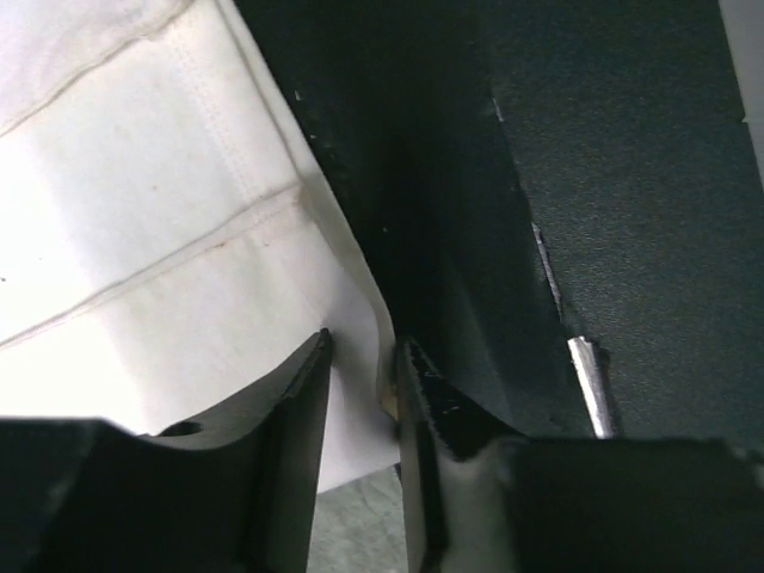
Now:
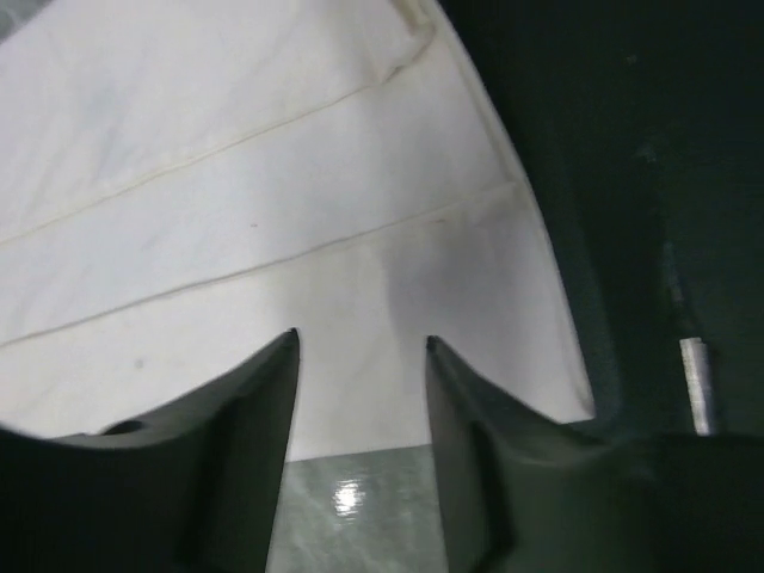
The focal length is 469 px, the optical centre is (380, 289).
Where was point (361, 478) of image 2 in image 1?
hidden
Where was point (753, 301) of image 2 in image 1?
[638, 285]
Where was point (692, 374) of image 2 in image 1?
[583, 377]
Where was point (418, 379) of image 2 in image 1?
hidden
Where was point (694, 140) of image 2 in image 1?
[548, 92]
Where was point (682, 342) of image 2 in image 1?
[569, 342]
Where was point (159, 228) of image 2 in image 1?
out of view
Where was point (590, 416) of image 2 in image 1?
hidden
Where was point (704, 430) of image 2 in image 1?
[602, 436]
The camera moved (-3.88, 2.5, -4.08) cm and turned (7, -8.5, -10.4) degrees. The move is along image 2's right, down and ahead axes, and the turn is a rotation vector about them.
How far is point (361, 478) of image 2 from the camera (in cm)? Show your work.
In image 1: hidden, so can't triangulate
Estimated depth ≈ 22.1 cm
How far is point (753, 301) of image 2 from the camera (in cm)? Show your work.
In image 1: (638, 285)
Lens distortion: small
Without the rotation = (638, 285) rotated by (-7, 8.5, 10.4) degrees = (732, 404)
Shift in y = 404 - 301 = 103 px
Pixels from centre = 404 - 289 = 115 px
Depth = (focal length * move down - pixels from centre * move ahead) / shift = (469 * 2.5 - 115 * (-4.08)) / 103 = (1172.5 - (-469.2)) / 103 = 1641.7 / 103 = 15.9 cm
